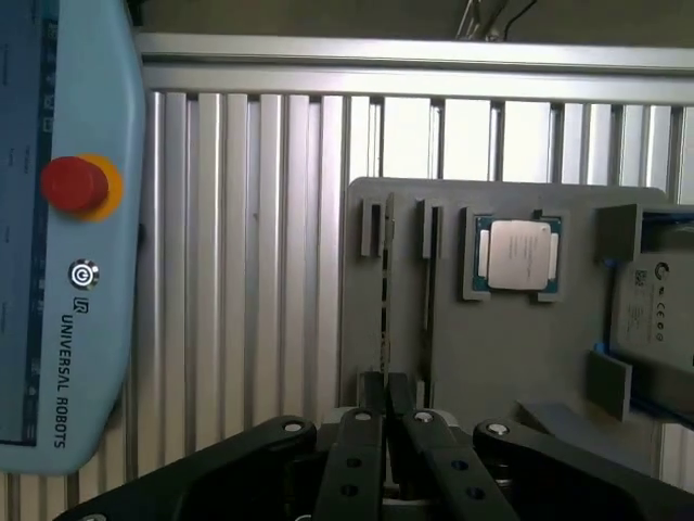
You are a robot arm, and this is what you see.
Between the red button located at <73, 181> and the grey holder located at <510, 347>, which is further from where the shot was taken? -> the grey holder
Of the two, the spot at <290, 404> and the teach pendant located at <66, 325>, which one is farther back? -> the spot at <290, 404>
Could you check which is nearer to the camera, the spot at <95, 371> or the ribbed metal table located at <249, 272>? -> the spot at <95, 371>
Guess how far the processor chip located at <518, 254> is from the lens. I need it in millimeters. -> 262 mm
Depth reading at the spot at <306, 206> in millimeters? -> 282 mm
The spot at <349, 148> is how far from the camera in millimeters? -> 280 mm
